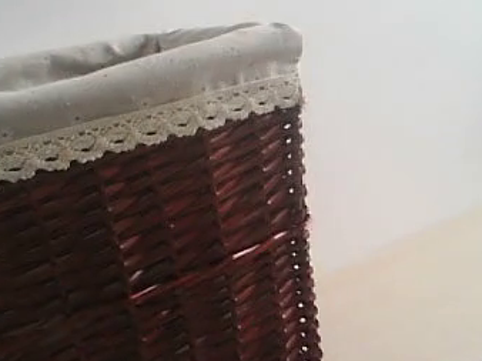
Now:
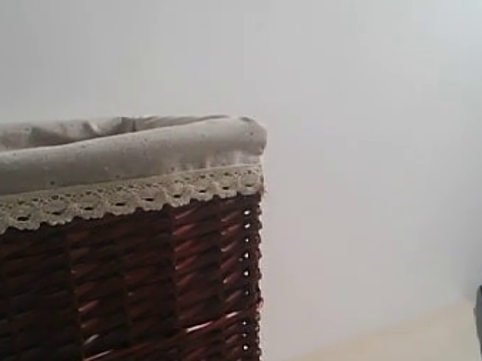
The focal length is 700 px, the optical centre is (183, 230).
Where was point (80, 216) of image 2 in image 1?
[111, 150]
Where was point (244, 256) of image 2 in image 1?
[287, 173]
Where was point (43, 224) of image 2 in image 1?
[73, 163]
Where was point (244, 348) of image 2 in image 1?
[295, 268]
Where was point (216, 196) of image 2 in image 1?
[252, 113]
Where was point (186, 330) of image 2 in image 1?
[232, 256]
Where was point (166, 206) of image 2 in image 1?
[200, 129]
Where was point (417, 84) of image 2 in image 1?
out of view
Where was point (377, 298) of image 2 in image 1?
[428, 198]
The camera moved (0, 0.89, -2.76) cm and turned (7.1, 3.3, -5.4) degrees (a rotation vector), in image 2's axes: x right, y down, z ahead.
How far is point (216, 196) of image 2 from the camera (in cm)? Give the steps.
Match in image 1: (252, 113)
Lens distortion: small
With the camera's turn undone = (252, 113) rotated by (-7.1, -3.3, 5.4) degrees = (217, 206)
Disparity in y = 206 - 196 = 10 px
Pixels from centre = 206 - 230 = -24 px
Depth = (focal length * move down - pixels from centre * move ahead) / disparity = (700 * 0.89 - (-24) * (-2.76)) / 10 = (623 - 66.24) / 10 = 556.76 / 10 = 55.7 cm
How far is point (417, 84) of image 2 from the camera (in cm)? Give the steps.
Match in image 1: out of view, so can't triangulate
Depth by eye ~ 98.2 cm
